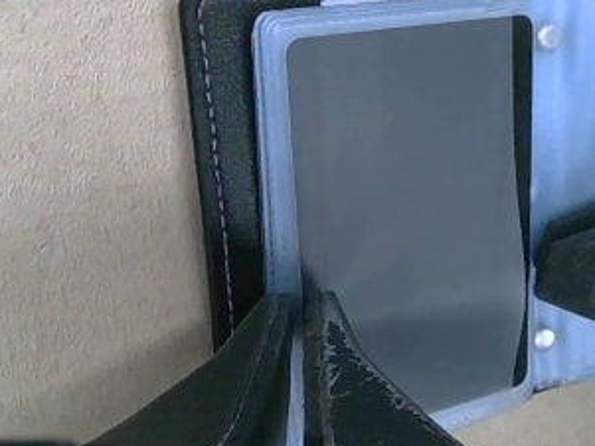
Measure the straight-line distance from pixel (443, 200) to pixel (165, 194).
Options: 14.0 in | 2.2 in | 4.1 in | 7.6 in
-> 2.2 in
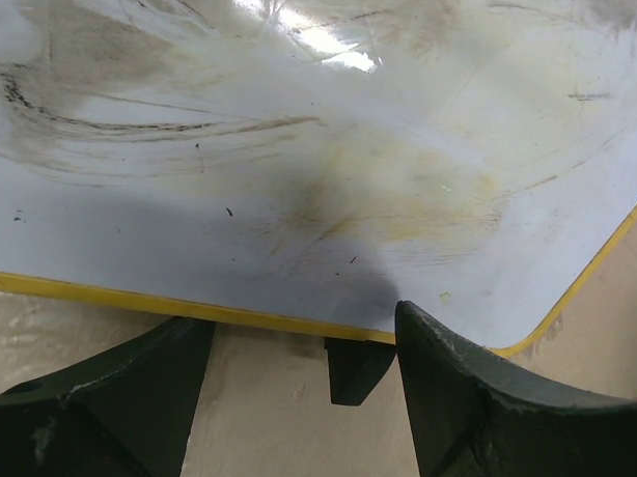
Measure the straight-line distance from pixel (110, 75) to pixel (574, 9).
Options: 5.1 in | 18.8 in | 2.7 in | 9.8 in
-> 5.1 in
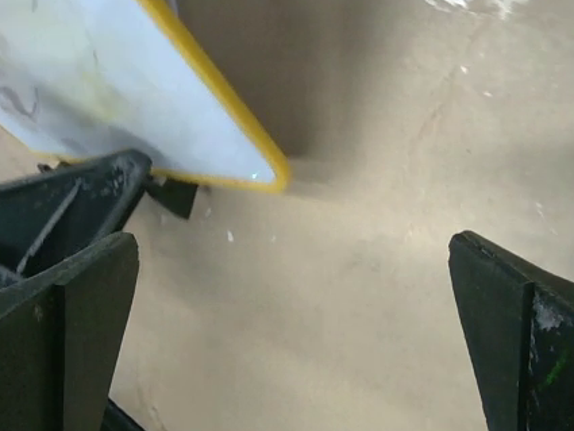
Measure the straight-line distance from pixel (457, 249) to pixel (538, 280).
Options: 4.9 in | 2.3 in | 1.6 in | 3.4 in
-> 1.6 in
